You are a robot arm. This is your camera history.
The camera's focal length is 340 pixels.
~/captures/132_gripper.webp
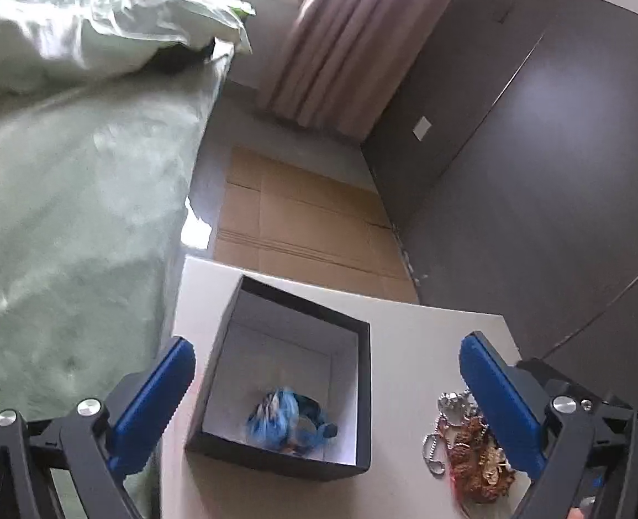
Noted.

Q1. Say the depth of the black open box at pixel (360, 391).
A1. The range from the camera to the black open box at pixel (360, 391) is 22.1 centimeters.

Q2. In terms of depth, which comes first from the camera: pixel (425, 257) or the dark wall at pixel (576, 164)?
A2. Of pixel (425, 257) and the dark wall at pixel (576, 164), the lower depth value goes to the dark wall at pixel (576, 164).

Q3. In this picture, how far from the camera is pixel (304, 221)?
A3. Pixel (304, 221) lies at roughly 115.8 centimeters from the camera.

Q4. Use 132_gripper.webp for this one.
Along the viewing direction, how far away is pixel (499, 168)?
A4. Looking through the camera, pixel (499, 168) is about 91.2 centimeters away.

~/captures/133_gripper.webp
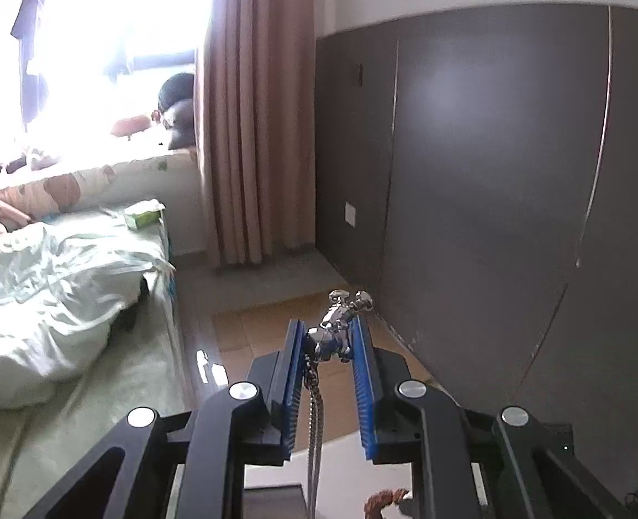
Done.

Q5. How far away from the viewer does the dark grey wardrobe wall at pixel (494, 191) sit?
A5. The depth at the dark grey wardrobe wall at pixel (494, 191) is 77.1 centimeters.

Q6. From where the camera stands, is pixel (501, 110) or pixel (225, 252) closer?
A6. Weighing pixel (501, 110) against pixel (225, 252) for camera distance, the nearer is pixel (501, 110).

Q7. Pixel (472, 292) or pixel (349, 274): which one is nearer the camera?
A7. Pixel (472, 292) and pixel (349, 274) differ in depth, and the closer of them is pixel (472, 292).

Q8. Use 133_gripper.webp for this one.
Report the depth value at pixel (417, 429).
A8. The camera sees pixel (417, 429) at a depth of 7.1 centimeters.

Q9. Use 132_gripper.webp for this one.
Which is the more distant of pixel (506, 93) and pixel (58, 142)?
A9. Comparing pixel (506, 93) with pixel (58, 142), the object at greater depth is pixel (506, 93).

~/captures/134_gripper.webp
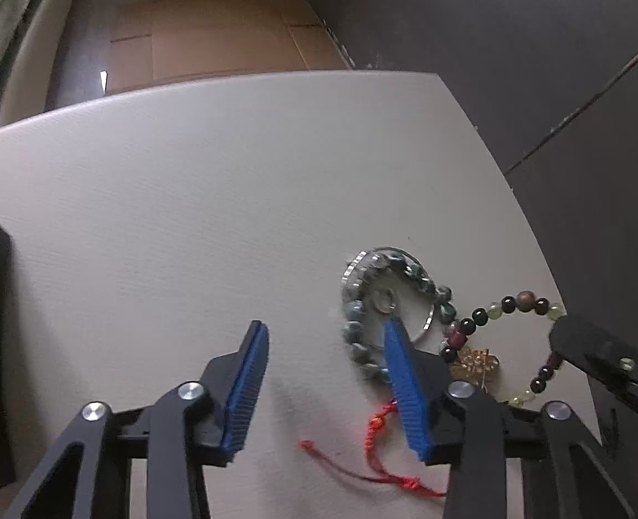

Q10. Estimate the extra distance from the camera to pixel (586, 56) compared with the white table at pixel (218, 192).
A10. The range offset of pixel (586, 56) beyond the white table at pixel (218, 192) is 17.3 centimeters.

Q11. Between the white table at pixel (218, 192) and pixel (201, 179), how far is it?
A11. The 3D distance between pixel (201, 179) and the white table at pixel (218, 192) comes to 1.1 centimeters.

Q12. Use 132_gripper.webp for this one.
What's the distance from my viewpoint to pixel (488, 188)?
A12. Pixel (488, 188) is at a depth of 94.4 centimeters.

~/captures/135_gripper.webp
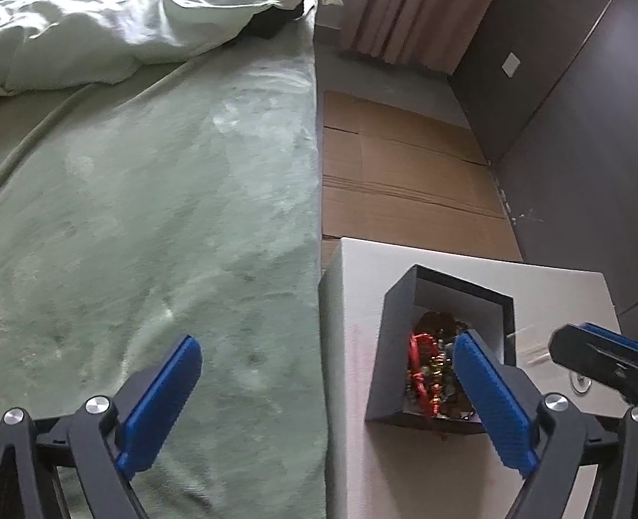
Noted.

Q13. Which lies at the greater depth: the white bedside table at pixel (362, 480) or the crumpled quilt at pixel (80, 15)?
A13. In this photo, of the white bedside table at pixel (362, 480) and the crumpled quilt at pixel (80, 15), the more distant one is the crumpled quilt.

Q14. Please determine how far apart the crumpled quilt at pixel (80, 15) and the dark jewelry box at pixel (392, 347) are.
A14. The real-world distance between the crumpled quilt at pixel (80, 15) and the dark jewelry box at pixel (392, 347) is approximately 56.1 centimeters.

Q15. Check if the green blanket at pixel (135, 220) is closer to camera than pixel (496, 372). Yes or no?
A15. No.

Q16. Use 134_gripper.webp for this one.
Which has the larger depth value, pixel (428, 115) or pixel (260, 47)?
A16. Between pixel (428, 115) and pixel (260, 47), the object deeper in the scene is pixel (260, 47).

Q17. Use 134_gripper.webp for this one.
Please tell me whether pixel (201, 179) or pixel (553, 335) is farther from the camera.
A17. As for pixel (201, 179) and pixel (553, 335), the farther away is pixel (201, 179).

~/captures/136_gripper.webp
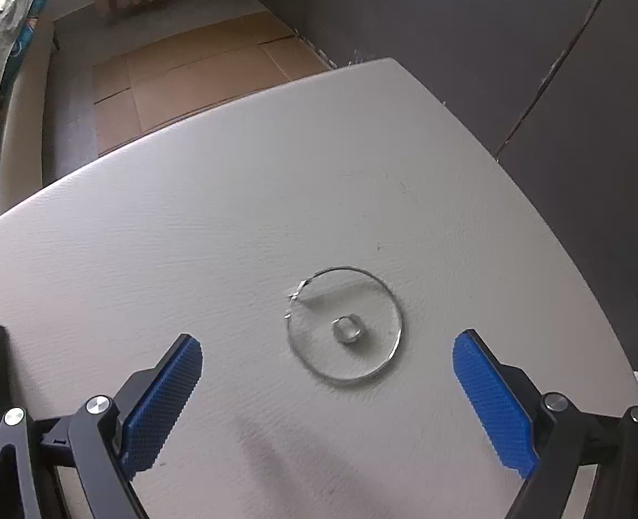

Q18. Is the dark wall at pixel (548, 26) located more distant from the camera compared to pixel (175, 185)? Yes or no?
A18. Yes.

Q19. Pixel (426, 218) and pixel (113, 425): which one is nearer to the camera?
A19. Looking at pixel (426, 218) and pixel (113, 425), the camera sits closer to pixel (113, 425).

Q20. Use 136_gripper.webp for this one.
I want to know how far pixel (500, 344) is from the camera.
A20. The distance from the camera to pixel (500, 344) comes out to 14.4 centimeters.

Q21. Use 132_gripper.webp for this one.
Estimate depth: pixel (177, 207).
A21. Relative to the camera, pixel (177, 207) sits at a depth of 35.1 centimeters.

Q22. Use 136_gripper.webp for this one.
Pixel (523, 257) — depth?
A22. In camera coordinates, pixel (523, 257) has a depth of 16.4 centimeters.

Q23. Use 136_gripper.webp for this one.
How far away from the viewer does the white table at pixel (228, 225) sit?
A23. The white table at pixel (228, 225) lies at roughly 15.7 centimeters from the camera.

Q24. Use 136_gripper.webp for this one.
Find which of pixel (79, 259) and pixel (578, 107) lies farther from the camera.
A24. Ranking pixel (79, 259) and pixel (578, 107) by depth, the farther comes out as pixel (578, 107).

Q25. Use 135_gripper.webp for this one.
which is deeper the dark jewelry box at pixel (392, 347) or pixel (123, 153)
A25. Between pixel (123, 153) and the dark jewelry box at pixel (392, 347), the one that lies farther from the camera is pixel (123, 153).

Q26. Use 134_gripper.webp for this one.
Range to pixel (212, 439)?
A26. Pixel (212, 439) is at a depth of 6.6 centimeters.

